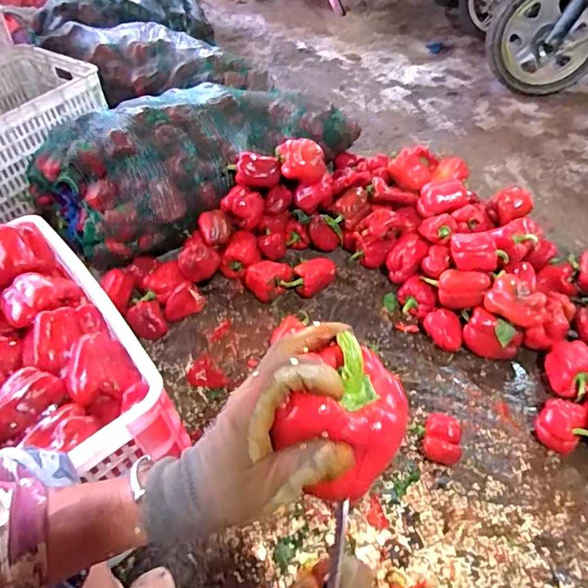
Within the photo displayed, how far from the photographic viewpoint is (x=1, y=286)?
816mm

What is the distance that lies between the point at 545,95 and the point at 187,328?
148.1cm

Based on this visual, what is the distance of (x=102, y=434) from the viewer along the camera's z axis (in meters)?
0.601

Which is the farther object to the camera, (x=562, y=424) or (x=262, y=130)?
(x=262, y=130)

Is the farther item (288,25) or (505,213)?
(288,25)

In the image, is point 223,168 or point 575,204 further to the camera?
point 575,204

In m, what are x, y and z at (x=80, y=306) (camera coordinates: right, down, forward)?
(-0.328, 0.016, 0.775)

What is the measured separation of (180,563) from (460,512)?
440 millimetres

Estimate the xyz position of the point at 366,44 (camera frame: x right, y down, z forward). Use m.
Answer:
(0.308, -1.060, 1.946)

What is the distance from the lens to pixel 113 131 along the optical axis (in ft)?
3.487

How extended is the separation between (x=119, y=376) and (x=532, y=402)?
0.740 m

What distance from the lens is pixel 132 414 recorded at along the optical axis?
614 mm

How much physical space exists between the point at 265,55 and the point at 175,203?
1139mm

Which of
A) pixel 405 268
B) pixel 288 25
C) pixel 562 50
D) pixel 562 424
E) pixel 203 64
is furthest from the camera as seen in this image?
pixel 288 25

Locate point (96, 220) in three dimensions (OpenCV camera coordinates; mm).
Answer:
(-424, -163, 1064)

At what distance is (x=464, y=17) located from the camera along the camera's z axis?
2027 millimetres

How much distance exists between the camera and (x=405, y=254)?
3.463 feet

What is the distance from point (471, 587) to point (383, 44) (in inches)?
74.90

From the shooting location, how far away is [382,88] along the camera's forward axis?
1.711 meters

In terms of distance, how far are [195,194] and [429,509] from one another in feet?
2.599

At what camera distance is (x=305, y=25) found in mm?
2041

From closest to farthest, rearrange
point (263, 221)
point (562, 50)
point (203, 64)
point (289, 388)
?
1. point (289, 388)
2. point (263, 221)
3. point (203, 64)
4. point (562, 50)

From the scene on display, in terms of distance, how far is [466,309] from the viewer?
3.239ft
